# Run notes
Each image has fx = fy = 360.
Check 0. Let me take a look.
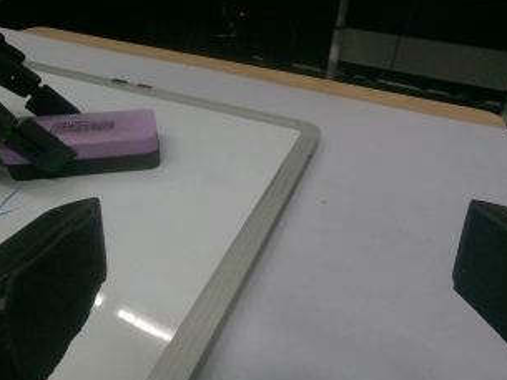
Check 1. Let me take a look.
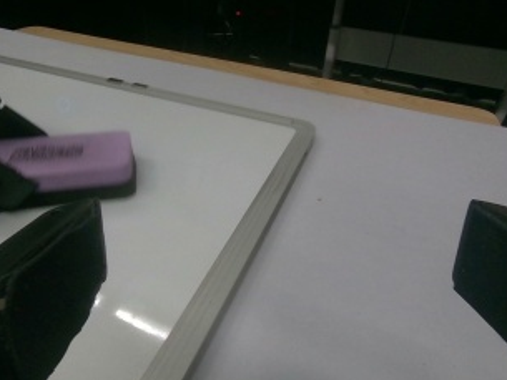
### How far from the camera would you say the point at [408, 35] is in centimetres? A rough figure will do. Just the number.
161

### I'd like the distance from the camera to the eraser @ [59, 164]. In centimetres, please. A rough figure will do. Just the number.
23

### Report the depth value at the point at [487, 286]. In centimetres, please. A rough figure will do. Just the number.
8

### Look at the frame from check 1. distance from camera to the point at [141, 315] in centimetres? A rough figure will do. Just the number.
18

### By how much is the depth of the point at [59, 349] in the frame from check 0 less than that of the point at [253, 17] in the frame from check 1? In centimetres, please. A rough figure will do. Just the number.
185

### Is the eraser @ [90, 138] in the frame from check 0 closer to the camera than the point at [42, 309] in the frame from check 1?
no

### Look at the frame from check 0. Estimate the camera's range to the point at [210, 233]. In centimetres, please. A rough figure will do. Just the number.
23

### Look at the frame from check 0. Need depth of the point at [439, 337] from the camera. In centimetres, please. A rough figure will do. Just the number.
19

